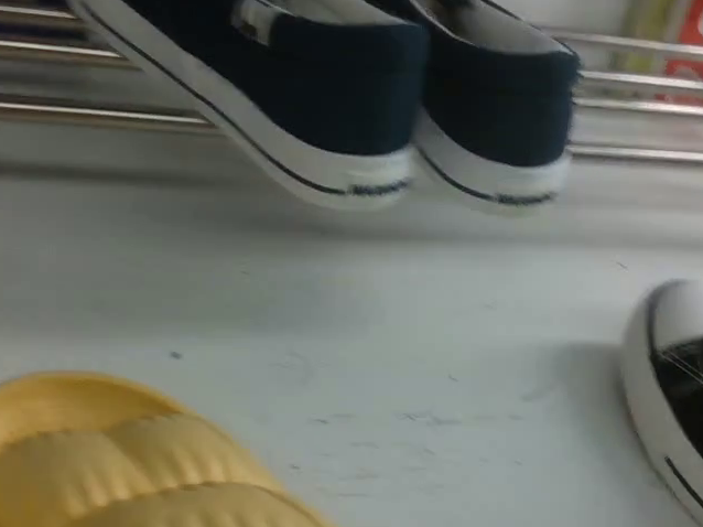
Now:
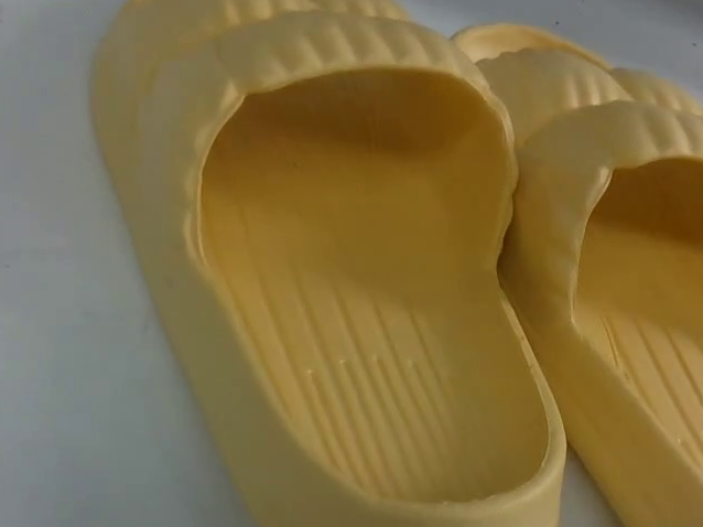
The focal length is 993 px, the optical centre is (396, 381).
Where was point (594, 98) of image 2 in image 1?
[97, 497]
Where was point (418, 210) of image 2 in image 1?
out of view
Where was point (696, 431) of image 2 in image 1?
out of view
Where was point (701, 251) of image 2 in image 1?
out of view
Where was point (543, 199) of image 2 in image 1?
out of view
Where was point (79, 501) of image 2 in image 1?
out of view
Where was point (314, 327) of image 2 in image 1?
out of view
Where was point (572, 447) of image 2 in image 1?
out of view
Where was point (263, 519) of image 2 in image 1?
out of view
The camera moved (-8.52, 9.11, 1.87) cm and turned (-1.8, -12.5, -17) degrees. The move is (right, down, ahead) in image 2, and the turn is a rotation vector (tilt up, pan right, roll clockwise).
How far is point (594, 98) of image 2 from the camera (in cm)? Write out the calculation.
In image 1: (97, 497)
Lens distortion: small
With the camera's turn undone = (97, 497) rotated by (1.8, 12.5, 17) degrees = (304, 404)
Disparity in y = 404 - 98 = 306 px
Pixels from centre = 404 - 381 = 23 px
Depth = (focal length × move down - pixels from centre × move ahead) / disparity = (993 × 9.11 - 23 × 1.87) / 306 = (9046.23 - 43.01) / 306 = 9003.22 / 306 = 29.4 cm
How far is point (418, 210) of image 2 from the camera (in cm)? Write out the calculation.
In image 1: out of view, so can't triangulate
Depth by eye ≈ 28.8 cm
